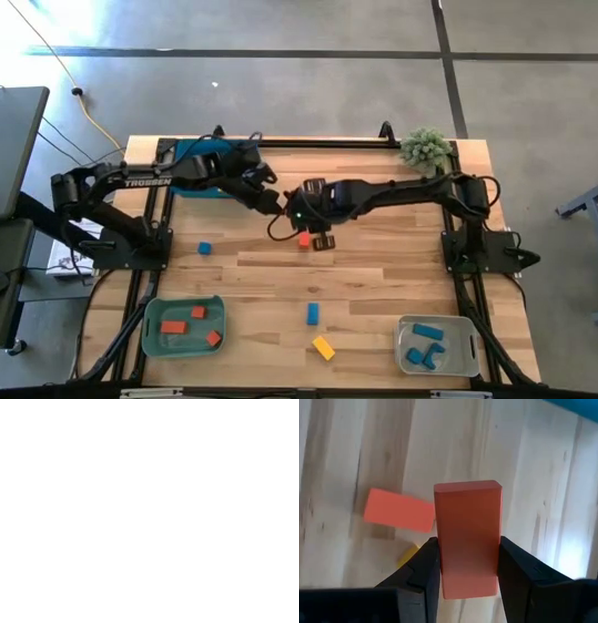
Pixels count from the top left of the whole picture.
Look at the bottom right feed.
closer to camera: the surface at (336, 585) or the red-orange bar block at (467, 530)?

The red-orange bar block at (467, 530)

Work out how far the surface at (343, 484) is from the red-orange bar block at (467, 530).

15.0 centimetres

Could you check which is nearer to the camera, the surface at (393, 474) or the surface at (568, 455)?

The surface at (393, 474)

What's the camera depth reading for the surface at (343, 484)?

18.9 centimetres

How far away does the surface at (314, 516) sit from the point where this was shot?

18.3 centimetres

